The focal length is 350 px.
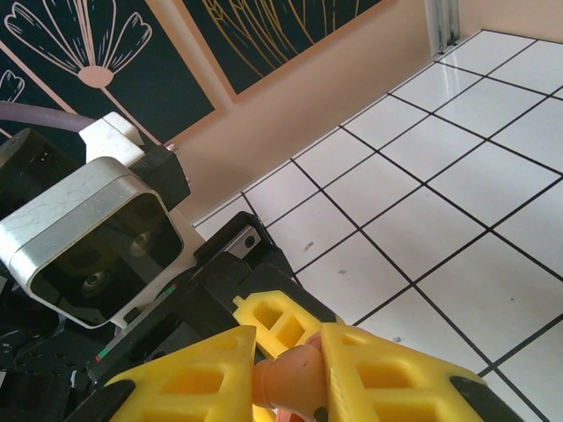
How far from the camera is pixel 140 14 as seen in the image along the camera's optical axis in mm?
461

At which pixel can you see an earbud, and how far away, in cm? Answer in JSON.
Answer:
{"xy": [286, 382], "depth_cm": 8.0}

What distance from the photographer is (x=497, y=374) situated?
283mm

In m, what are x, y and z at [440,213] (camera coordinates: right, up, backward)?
(0.185, 0.002, -0.401)

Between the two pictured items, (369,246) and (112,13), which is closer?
(369,246)

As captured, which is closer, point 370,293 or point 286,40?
point 370,293

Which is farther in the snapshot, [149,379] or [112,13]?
[112,13]

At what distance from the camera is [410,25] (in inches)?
24.67

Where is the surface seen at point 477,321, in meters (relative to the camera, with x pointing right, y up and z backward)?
(0.179, -0.097, -0.314)

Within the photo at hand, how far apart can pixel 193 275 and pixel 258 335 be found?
1.59 inches

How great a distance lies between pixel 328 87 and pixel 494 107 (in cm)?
27.2

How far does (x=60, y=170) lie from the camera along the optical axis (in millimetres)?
173

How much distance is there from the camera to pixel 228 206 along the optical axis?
1.895 feet

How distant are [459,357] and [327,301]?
139mm

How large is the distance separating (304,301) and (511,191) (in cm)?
35.7

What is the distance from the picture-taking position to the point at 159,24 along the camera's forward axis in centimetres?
47.6

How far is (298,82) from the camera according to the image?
601 millimetres

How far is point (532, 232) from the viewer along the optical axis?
343 millimetres
